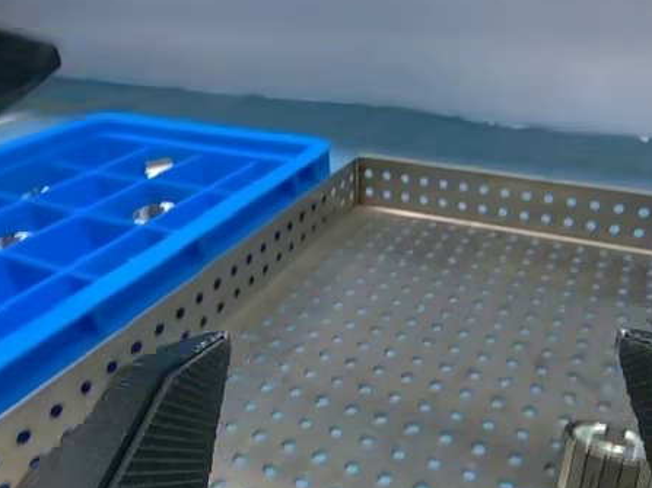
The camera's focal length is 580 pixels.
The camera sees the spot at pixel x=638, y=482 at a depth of 19.0 cm.
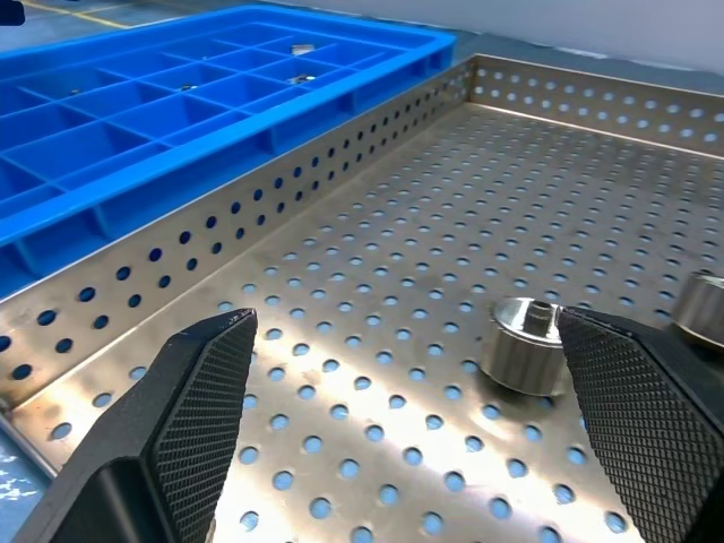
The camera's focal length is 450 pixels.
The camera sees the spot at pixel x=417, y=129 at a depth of 36.0 cm.
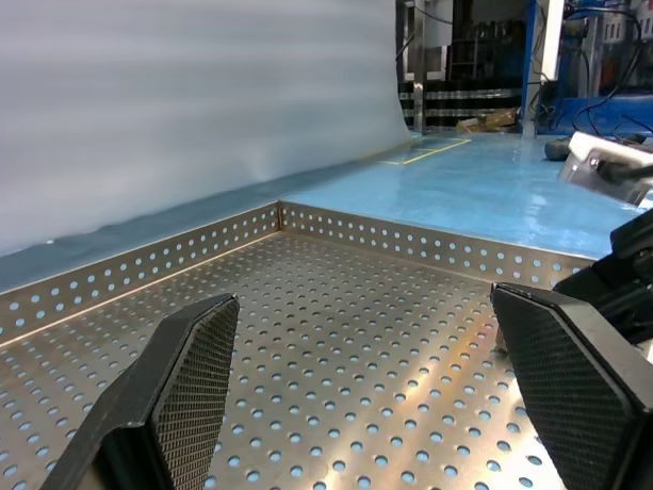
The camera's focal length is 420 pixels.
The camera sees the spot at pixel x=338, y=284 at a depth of 38.5 cm.
